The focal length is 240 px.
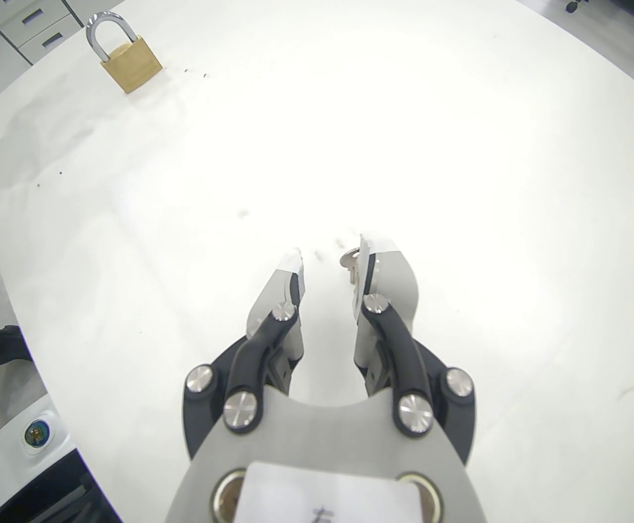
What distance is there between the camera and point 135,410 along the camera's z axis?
0.144m

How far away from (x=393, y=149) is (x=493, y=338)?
14.8cm

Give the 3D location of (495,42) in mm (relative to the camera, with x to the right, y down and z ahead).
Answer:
(174, -209, 215)

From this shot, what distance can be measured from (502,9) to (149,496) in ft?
1.767

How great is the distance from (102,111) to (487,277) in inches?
14.44

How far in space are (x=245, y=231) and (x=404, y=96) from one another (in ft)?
0.572

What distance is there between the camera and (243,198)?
0.578 feet

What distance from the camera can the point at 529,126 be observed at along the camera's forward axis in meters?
0.186

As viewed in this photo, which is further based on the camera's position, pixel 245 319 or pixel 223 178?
pixel 223 178

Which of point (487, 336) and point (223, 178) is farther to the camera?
point (223, 178)

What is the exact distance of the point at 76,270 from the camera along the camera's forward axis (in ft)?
0.561

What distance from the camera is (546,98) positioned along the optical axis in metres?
0.194

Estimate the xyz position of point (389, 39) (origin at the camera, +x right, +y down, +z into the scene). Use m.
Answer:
(0.067, -0.207, 0.218)

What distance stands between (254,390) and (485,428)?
149 millimetres

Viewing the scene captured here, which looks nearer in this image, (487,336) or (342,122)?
(487,336)

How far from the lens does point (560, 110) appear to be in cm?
19.0

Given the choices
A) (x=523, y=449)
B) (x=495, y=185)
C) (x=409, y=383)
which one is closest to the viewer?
(x=409, y=383)

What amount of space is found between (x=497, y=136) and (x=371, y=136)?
0.102 metres

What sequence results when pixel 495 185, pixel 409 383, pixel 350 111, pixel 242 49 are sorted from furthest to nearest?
pixel 242 49, pixel 350 111, pixel 495 185, pixel 409 383

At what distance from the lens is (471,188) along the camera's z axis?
17.1cm

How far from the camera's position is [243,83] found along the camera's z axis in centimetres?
20.9

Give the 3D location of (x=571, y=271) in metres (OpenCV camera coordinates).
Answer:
(0.172, 0.013, 0.152)

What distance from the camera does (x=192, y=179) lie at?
0.183 metres
